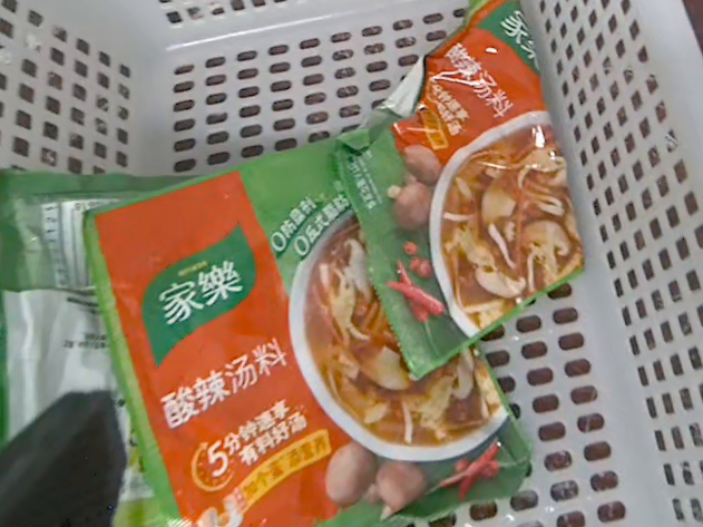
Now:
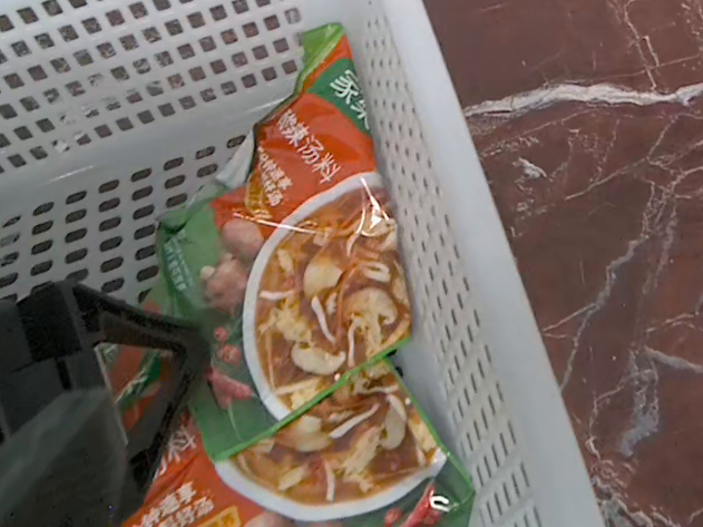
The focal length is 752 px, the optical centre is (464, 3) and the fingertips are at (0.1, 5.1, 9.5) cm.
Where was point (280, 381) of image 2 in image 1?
[468, 300]
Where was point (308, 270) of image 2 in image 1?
[484, 197]
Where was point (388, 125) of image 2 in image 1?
[559, 67]
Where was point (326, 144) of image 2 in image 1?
[499, 80]
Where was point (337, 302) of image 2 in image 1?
[514, 231]
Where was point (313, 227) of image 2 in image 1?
[488, 159]
